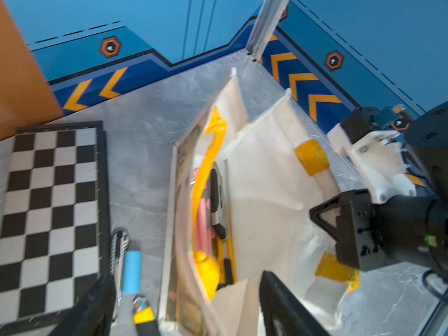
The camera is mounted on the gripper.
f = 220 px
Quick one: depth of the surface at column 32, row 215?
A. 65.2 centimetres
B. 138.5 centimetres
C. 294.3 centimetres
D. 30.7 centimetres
D
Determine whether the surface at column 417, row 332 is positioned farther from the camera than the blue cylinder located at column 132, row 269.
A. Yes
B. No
A
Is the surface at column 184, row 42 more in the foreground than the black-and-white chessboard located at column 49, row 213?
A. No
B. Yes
A
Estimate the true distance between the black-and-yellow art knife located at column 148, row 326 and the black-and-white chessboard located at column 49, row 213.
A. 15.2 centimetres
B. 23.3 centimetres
B
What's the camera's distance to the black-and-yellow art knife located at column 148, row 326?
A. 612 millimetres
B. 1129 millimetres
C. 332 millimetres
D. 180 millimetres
C
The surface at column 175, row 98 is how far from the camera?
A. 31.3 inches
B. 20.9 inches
B
